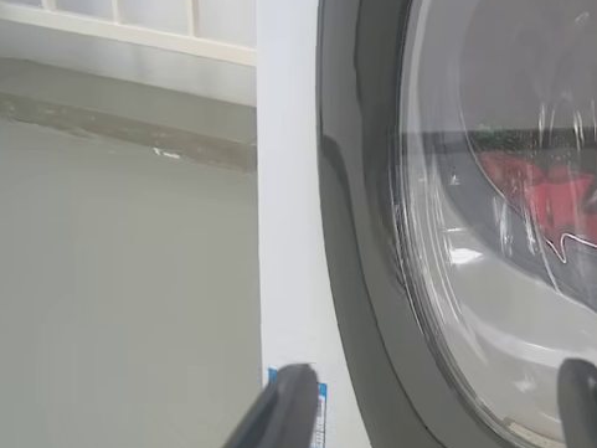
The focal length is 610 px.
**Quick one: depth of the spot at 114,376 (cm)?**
I'd estimate 74 cm.

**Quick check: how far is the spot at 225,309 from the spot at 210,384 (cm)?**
Around 15 cm.

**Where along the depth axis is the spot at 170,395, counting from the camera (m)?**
Approximately 0.72 m.

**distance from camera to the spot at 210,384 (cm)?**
Looks like 73 cm.

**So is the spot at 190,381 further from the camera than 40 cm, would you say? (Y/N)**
Y

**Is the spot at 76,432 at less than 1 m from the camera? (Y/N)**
Y

